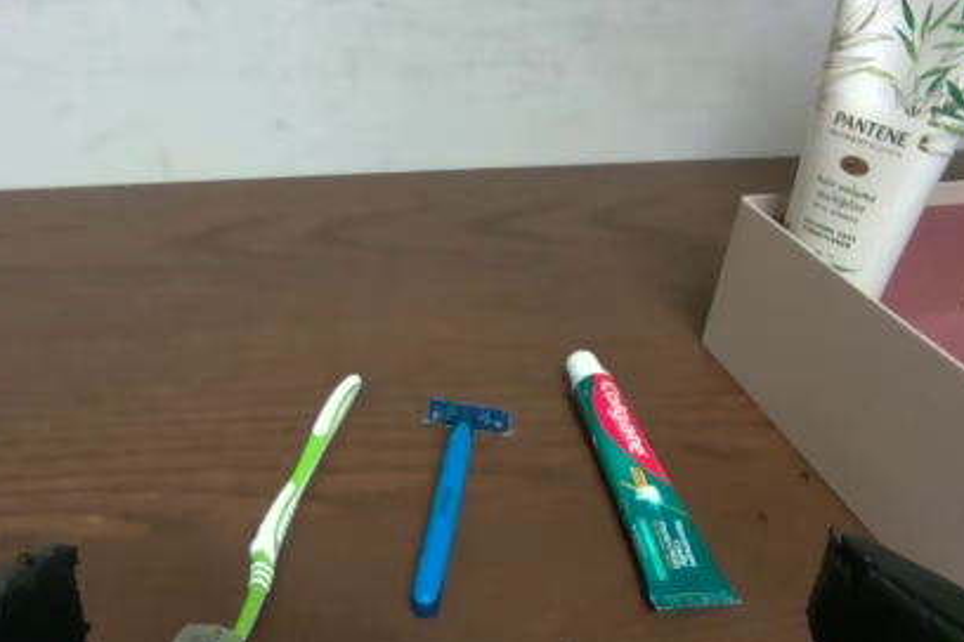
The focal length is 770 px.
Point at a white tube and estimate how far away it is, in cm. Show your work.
Position in the image: (934, 10)
Endpoints: (828, 64), (960, 136)
Size in pixels = √((960 - 828)² + (136 - 64)²) = 150 px
Real size ≈ 6.0 cm
Depth = focal length × real size / size in pixels = 770 × 6.0 / 150 = 30.8 cm
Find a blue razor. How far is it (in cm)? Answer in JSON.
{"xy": [452, 414], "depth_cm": 36.6}
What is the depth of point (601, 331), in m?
0.444
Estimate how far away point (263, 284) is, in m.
0.473
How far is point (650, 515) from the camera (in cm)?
30.8
